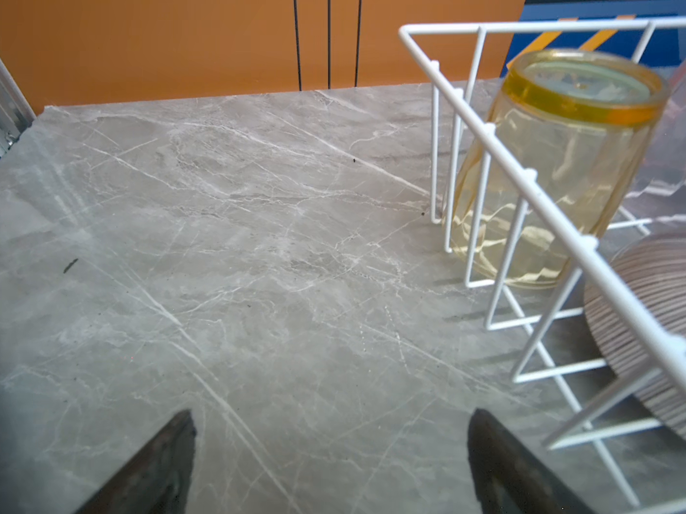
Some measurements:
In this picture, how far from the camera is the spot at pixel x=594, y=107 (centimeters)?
12.6
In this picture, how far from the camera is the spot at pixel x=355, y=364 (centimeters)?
18.1
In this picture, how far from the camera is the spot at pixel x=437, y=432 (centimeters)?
16.2
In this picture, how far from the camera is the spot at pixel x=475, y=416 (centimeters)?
9.4
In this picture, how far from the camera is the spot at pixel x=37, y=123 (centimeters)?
32.7
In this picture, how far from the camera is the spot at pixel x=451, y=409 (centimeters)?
16.9
